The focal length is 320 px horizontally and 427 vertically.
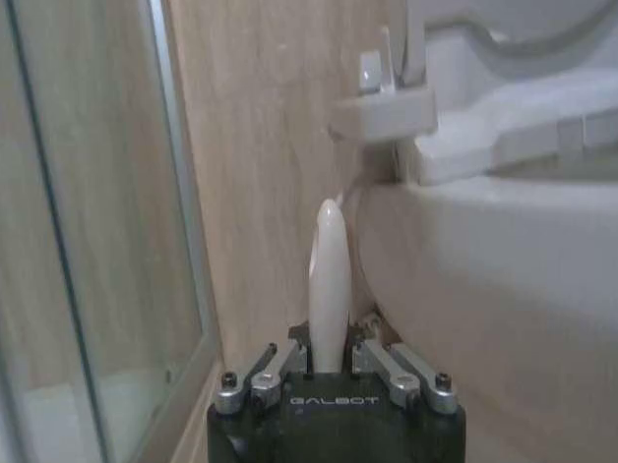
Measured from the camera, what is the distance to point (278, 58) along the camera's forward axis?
70.2cm

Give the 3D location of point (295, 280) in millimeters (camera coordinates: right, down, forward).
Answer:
(-31, 85, 736)

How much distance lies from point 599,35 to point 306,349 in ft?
1.681

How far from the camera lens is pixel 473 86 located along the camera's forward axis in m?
0.435

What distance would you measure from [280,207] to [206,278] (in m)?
0.205

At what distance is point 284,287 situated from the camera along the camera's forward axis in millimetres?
740

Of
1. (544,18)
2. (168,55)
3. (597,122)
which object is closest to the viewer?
(597,122)

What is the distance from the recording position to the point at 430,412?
0.377 feet

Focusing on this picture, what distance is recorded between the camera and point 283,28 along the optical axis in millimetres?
699

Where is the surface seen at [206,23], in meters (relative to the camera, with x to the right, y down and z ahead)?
(-0.227, -0.345, 0.705)

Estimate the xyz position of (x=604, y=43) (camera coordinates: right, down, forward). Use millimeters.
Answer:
(387, -184, 408)

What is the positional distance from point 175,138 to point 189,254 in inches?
7.61

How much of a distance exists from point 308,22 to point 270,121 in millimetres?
183

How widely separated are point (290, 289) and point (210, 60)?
424 mm

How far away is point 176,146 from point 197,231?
146mm

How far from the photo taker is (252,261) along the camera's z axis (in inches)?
28.17

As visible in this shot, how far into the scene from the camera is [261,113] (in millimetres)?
704

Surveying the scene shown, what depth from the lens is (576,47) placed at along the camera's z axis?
0.417 m

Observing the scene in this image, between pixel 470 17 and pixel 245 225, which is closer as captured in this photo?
pixel 470 17

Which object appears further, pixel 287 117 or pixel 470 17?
pixel 287 117

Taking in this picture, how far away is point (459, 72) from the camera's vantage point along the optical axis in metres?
0.431

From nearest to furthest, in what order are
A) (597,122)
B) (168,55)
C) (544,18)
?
(597,122) < (544,18) < (168,55)

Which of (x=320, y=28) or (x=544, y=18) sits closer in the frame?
(x=544, y=18)
